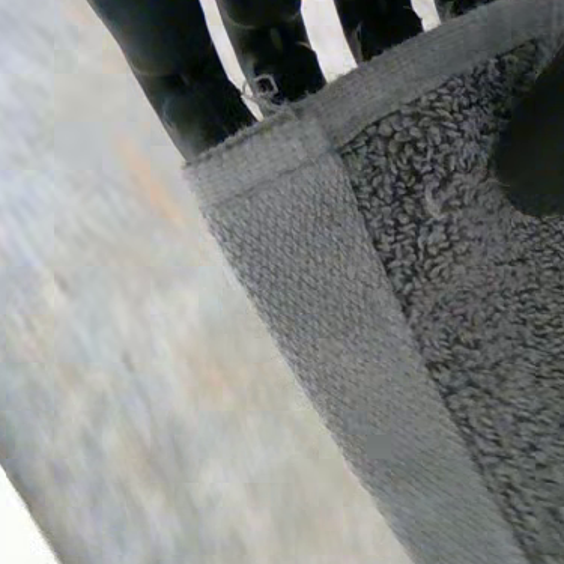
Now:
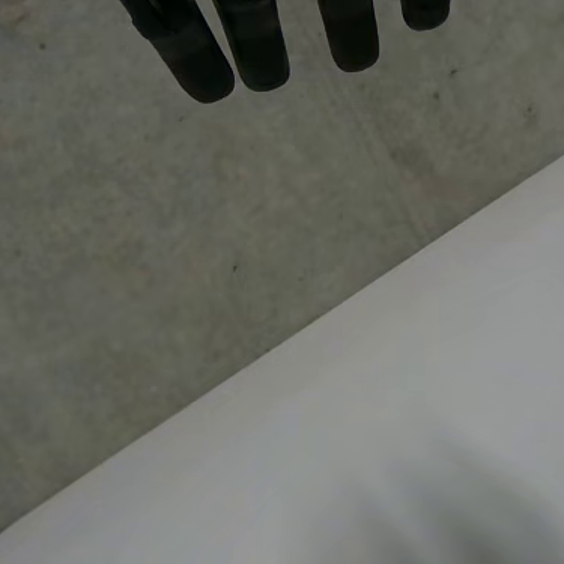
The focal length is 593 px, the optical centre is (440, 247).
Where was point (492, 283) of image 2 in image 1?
out of view
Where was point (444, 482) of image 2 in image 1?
out of view
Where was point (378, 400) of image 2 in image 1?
out of view
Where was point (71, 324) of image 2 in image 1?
out of view
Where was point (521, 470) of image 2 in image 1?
out of view
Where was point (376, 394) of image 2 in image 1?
out of view
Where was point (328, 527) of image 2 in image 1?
out of view
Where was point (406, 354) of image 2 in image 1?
out of view
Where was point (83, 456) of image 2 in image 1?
out of view
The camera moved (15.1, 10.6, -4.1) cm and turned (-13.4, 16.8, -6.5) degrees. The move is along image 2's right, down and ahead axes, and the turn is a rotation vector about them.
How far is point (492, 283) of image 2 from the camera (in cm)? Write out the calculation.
Match in image 1: out of view, so can't triangulate
Depth ≈ 51.8 cm
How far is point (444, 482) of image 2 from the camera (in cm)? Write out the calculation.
Match in image 1: out of view, so can't triangulate
Depth ≈ 31.0 cm
